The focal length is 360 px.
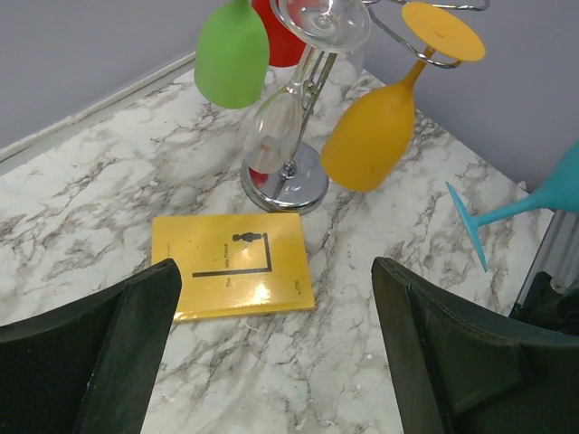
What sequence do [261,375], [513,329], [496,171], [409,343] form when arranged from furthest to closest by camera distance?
[496,171] → [261,375] → [409,343] → [513,329]

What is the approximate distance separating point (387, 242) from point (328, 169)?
249 mm

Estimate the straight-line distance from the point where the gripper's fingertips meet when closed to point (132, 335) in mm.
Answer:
62

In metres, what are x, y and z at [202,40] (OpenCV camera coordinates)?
(-0.092, -0.184, 0.357)

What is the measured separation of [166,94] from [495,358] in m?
0.663

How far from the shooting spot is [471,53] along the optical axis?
0.893 ft

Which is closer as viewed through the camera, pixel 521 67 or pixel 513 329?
pixel 513 329

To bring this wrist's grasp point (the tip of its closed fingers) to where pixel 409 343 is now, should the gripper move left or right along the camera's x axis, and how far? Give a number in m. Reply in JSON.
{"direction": "right", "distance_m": 0.042}

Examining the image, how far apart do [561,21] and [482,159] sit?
0.258 metres

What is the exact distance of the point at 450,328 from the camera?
7.9 centimetres

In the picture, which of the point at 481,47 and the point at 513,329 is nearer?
the point at 513,329

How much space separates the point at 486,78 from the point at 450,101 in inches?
3.21

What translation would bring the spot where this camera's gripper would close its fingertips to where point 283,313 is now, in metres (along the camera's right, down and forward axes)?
(-0.006, 0.109, 0.345)

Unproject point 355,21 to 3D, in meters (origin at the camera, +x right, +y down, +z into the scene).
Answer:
(0.047, -0.148, 0.260)

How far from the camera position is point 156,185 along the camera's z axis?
0.538 meters

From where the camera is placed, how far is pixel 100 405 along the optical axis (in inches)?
3.43

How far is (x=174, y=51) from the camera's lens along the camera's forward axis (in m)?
0.653

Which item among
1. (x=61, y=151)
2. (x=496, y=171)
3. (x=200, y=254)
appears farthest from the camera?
(x=496, y=171)

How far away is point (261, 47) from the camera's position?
0.353 metres

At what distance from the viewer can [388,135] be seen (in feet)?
1.099

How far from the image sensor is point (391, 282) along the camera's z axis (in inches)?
4.88

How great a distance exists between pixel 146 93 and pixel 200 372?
0.468m

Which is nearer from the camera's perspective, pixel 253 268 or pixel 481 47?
pixel 481 47

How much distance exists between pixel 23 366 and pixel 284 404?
434 mm

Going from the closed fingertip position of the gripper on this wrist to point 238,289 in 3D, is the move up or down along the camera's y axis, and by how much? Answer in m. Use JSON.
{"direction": "down", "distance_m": 0.073}

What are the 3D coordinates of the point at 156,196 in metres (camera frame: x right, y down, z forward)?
(-0.203, -0.038, 0.529)

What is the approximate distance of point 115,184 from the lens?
52.4 centimetres
